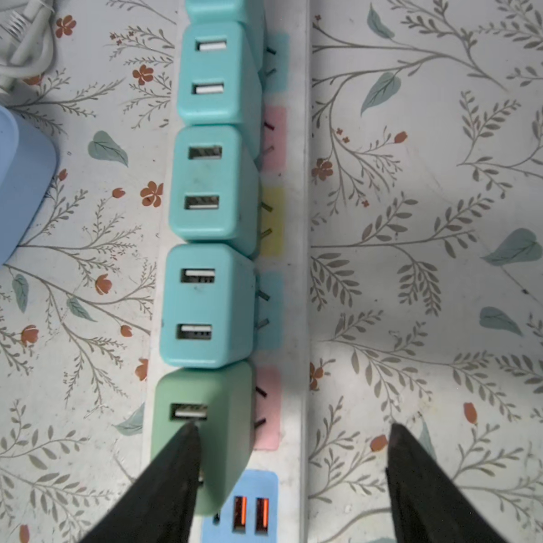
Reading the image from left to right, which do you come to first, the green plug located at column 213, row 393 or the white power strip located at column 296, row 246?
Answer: the green plug
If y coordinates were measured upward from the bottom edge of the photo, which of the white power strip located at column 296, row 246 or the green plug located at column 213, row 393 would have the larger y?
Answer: the white power strip
